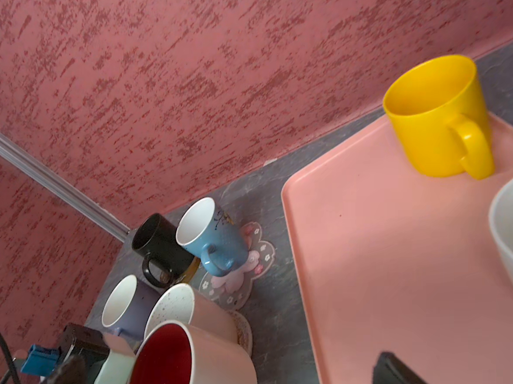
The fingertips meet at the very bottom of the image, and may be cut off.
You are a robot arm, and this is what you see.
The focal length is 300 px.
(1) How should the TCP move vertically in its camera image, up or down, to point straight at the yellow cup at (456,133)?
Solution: Up.
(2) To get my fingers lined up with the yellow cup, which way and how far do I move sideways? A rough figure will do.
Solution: Right by 0.21 m.
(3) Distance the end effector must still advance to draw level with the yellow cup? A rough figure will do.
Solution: 0.20 m.
